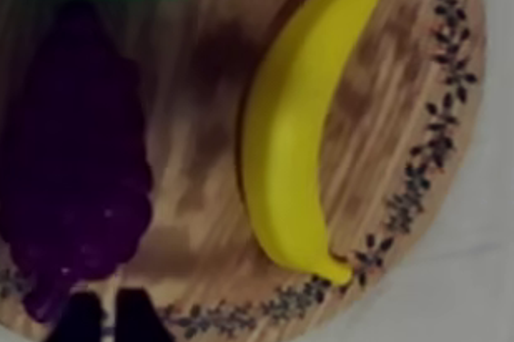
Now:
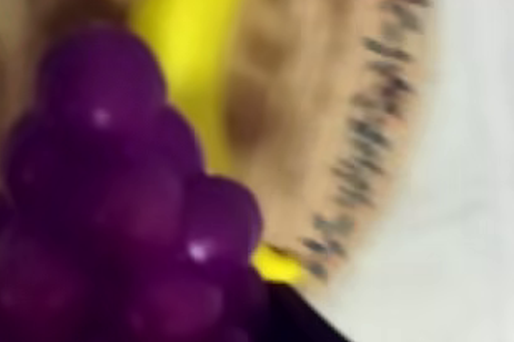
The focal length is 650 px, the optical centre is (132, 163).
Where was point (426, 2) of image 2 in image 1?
[474, 79]
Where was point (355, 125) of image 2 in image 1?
[410, 170]
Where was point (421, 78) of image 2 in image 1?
[462, 140]
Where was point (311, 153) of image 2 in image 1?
[372, 183]
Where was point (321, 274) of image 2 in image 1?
[363, 281]
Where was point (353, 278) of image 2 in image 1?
[385, 286]
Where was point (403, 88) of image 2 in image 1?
[449, 146]
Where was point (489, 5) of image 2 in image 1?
out of view
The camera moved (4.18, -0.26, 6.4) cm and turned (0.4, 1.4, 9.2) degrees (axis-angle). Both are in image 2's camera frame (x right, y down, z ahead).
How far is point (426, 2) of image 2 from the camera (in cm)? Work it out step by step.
In image 1: (474, 79)
Lens distortion: too large to triangulate
Depth by eye ≈ 23.4 cm
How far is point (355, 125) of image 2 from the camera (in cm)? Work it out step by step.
In image 1: (410, 170)
Lens distortion: too large to triangulate
Depth by eye ≈ 23.8 cm
